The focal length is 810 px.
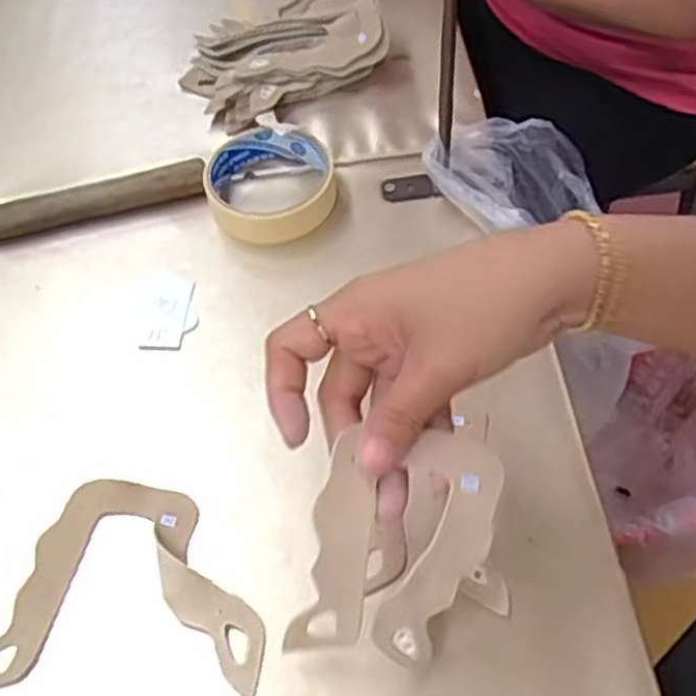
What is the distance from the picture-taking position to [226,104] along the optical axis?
587 mm

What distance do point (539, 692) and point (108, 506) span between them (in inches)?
9.10

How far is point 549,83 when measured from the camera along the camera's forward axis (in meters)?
0.78

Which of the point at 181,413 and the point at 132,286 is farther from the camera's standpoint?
the point at 132,286

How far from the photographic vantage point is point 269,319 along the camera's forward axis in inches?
19.33

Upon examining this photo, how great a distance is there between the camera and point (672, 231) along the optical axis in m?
0.32

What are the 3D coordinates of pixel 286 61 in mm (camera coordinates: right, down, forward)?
(-45, -211, 601)

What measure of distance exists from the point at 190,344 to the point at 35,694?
0.20 meters

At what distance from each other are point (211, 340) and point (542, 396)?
195 mm

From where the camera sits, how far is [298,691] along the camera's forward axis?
366mm

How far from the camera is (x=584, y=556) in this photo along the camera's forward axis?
0.40 m

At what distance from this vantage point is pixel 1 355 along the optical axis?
484mm

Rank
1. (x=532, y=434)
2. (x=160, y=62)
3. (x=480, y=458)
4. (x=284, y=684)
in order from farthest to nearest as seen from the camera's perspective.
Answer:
(x=160, y=62) > (x=532, y=434) > (x=284, y=684) > (x=480, y=458)

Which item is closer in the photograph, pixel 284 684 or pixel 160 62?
pixel 284 684

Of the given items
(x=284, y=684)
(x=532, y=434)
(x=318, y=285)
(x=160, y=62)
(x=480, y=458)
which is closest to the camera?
(x=480, y=458)

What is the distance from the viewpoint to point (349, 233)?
0.53m

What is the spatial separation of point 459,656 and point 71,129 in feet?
1.52

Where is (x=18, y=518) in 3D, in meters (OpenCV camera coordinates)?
(-0.172, 0.089, 0.419)

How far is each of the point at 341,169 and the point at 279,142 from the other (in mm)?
46

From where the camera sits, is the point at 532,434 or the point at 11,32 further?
the point at 11,32

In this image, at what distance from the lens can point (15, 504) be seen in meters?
0.42

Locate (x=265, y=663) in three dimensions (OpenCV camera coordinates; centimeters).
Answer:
(-3.8, 14.7, 37.4)

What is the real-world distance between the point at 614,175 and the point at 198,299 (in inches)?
21.04
